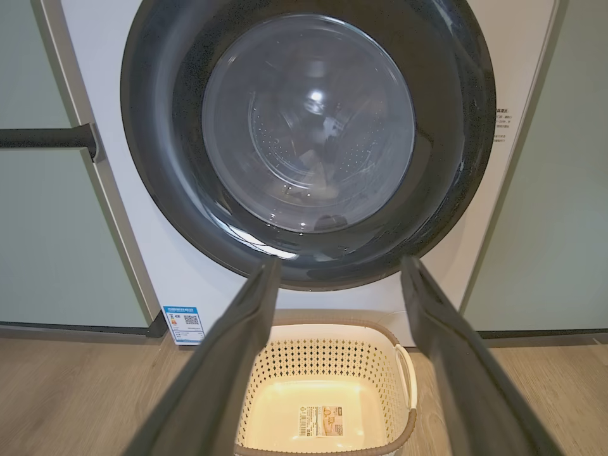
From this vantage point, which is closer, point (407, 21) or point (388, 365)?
point (407, 21)

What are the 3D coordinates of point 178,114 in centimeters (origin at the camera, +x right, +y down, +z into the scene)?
(-16.3, -14.9, 42.3)

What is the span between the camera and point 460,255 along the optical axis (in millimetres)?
511

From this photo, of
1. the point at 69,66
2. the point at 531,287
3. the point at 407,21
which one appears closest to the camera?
the point at 407,21

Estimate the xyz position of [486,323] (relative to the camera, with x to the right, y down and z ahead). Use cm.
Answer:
(37.9, 20.0, 60.3)

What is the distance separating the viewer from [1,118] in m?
0.463

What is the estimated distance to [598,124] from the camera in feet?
1.213

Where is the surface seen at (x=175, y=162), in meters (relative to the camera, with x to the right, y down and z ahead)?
(-0.176, -0.091, 0.450)

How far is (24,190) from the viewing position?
52.5 centimetres

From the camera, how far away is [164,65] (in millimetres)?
379

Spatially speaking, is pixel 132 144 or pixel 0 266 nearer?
pixel 132 144

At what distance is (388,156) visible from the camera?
0.429 m

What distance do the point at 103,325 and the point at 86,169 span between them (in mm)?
370

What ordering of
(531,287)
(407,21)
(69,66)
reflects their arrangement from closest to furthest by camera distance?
(407,21) → (69,66) → (531,287)

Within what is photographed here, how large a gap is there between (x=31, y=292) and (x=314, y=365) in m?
0.581

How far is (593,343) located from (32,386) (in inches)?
50.49

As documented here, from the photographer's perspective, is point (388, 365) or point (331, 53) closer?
point (331, 53)

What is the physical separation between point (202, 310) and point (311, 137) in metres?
0.413

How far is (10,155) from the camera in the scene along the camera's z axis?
1.616 feet

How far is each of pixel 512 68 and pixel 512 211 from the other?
0.218 meters

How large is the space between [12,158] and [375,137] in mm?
543

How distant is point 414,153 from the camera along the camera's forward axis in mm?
404

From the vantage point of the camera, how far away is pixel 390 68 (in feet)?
1.209
